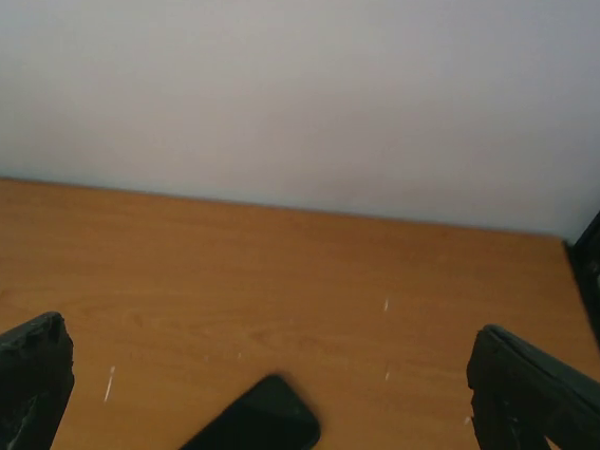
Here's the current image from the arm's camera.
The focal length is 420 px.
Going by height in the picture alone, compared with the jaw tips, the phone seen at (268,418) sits lower.
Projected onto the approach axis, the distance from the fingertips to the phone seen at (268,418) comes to 17.5 cm.
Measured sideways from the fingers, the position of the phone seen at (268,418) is 0.2 cm to the left.
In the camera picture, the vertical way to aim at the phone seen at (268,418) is down.
